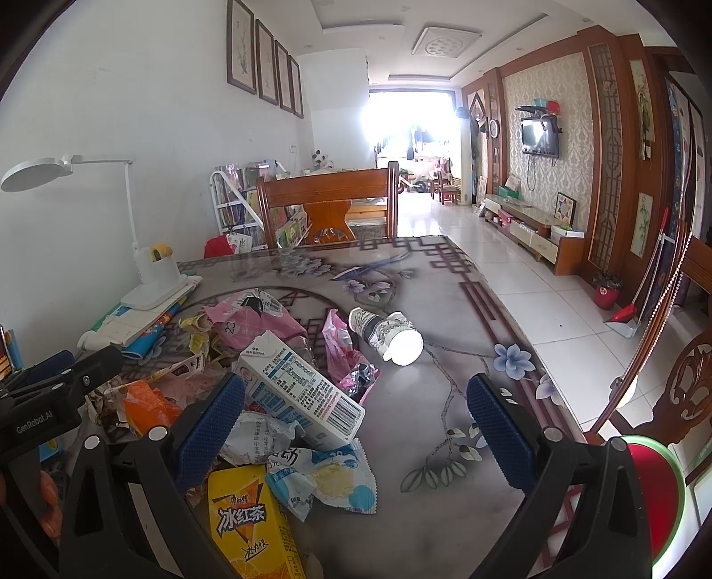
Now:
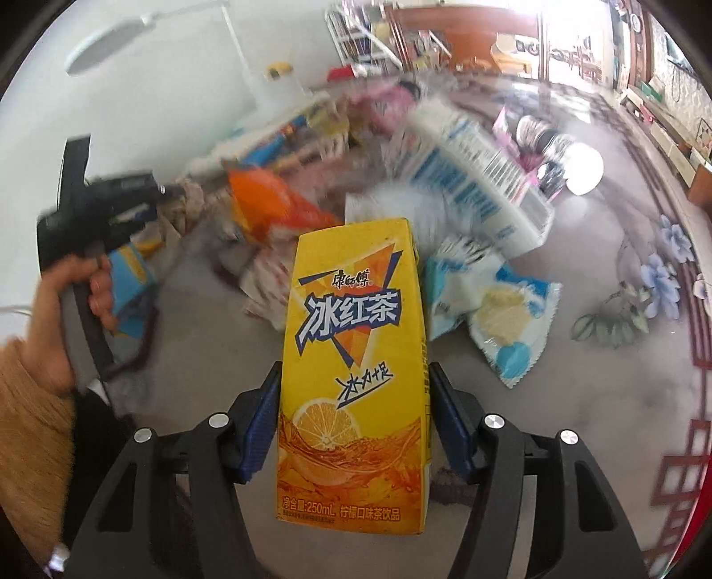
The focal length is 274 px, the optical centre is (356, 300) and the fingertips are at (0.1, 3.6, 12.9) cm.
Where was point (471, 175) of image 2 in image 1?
[288, 402]
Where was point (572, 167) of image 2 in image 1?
[392, 350]
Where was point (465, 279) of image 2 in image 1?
[297, 475]
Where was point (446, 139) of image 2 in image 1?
[269, 377]
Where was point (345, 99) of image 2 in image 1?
[205, 314]
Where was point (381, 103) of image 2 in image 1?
[231, 323]
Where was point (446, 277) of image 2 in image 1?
[284, 481]
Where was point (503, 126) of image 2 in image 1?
[331, 328]
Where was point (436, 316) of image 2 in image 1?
[295, 507]
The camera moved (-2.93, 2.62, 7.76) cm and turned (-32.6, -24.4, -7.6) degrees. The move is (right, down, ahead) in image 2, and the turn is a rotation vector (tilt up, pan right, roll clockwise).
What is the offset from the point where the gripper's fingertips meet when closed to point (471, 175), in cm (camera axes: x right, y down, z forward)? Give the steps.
Same point in image 1: (288, 402)
Lens distortion: too large to triangulate
Depth ≈ 13.4 cm
Right of the camera ≈ 6.5 cm
Down from the camera ≈ -7.1 cm
Offset = (right, down, depth) - fingertips = (6.5, -7.1, 13.4) - (0.1, 3.6, 12.9) = (6.4, -10.7, 0.5) cm
Between the fingers? no
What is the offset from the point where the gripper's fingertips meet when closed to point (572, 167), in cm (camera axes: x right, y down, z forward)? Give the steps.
Same point in image 1: (392, 350)
Lens distortion: too large to triangulate
Depth ≈ 16.4 cm
Right of the camera ≈ 19.3 cm
Down from the camera ≈ -11.9 cm
Offset = (right, down, depth) - fingertips = (19.3, -11.9, 16.4) - (0.1, 3.6, 12.9) = (19.2, -15.5, 3.5) cm
Between the fingers? no
